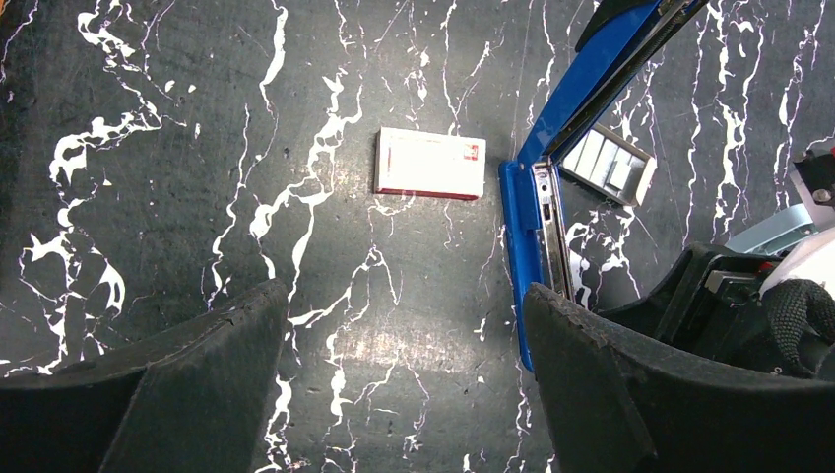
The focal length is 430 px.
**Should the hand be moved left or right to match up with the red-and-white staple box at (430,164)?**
With respect to the fingers, the red-and-white staple box at (430,164) is located on the right.

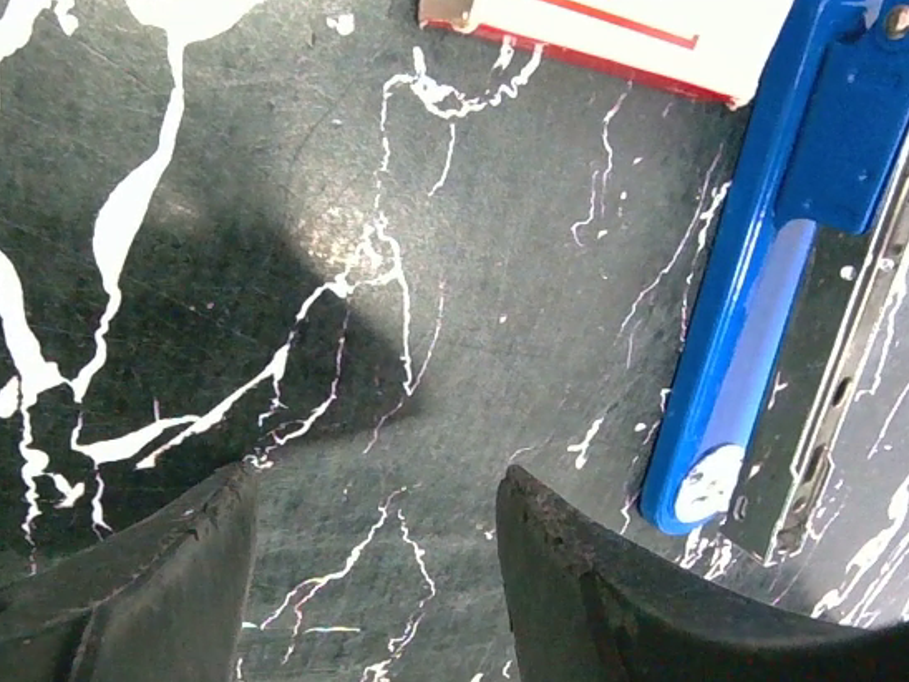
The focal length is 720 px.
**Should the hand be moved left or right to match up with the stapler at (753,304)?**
With respect to the fingers, the stapler at (753,304) is located on the right.

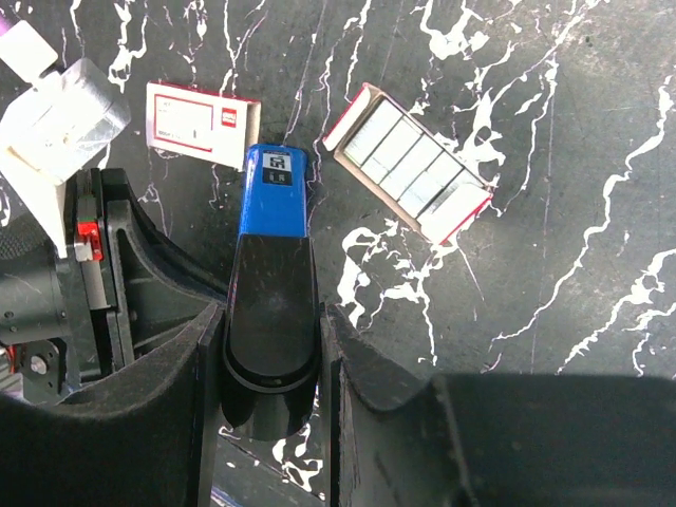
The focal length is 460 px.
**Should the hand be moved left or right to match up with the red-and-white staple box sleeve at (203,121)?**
With respect to the fingers, the red-and-white staple box sleeve at (203,121) is located on the left.

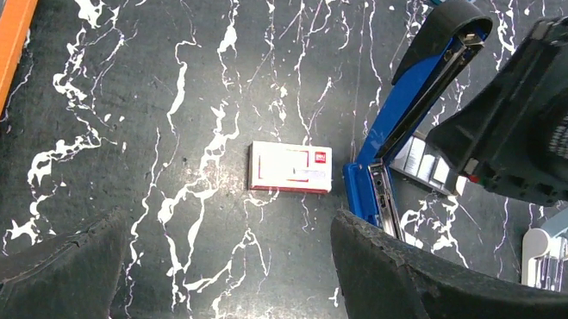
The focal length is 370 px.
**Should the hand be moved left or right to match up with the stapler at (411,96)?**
With respect to the fingers, the stapler at (411,96) is located on the right.

